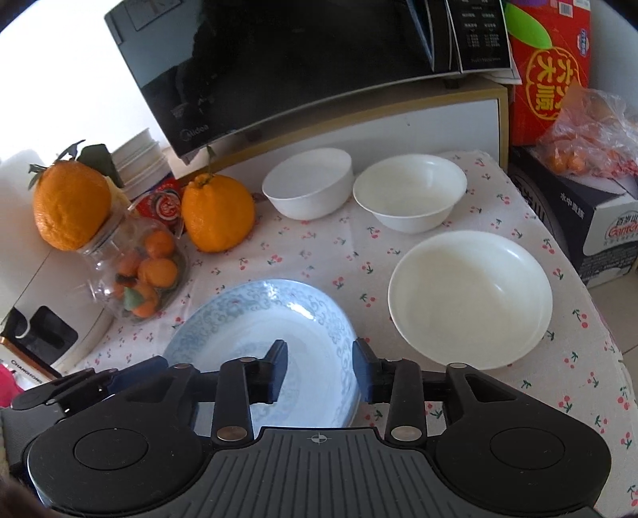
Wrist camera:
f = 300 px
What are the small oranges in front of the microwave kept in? A clear rounded jar
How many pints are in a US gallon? 8 pints
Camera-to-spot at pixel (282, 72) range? 10.8 inches.
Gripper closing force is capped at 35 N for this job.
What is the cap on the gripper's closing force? 35 N
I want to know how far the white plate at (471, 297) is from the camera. 8.7 inches.
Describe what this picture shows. A black gripper reaches over a table with a floral cloth holding white bowls, a patterned plate, a jar of small oranges and two larger oranges, with a microwave behind them.
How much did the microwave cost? The photo can't tell me what the microwave cost.
